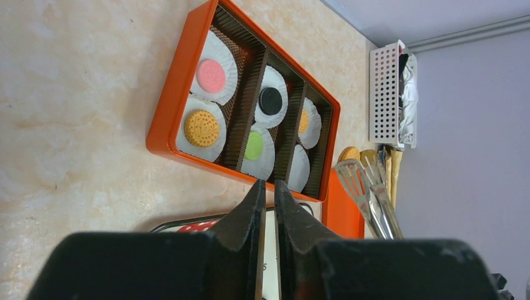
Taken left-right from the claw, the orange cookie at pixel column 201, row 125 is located 9 centimeters to the left.
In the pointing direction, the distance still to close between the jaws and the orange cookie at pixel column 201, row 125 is 17 centimeters.
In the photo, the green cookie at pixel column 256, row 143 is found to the left of the gripper.
